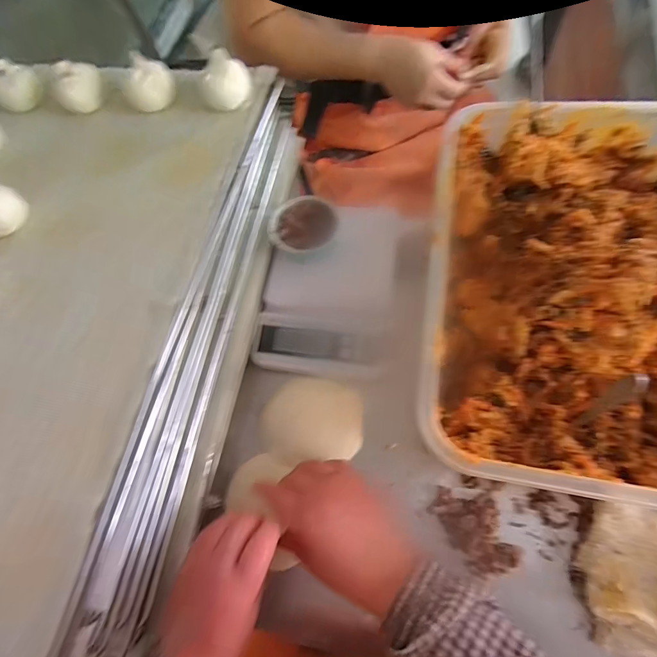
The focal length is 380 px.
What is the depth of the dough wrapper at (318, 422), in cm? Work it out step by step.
Opposite edges: (261, 422), (363, 422)
Actual size ≈ 11.3 cm
Size in the image = 363 − 261 = 102 px
Distance from the camera = focal length × actual size ÷ size in the image = 380 × 11.3 ÷ 102 = 42.1 cm
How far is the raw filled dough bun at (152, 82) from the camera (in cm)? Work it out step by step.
Opposite edges: (142, 55), (142, 112)
Actual size ≈ 6.9 cm
Size in the image = 112 − 55 = 57 px
Distance from the camera = focal length × actual size ÷ size in the image = 380 × 6.9 ÷ 57 = 46.0 cm
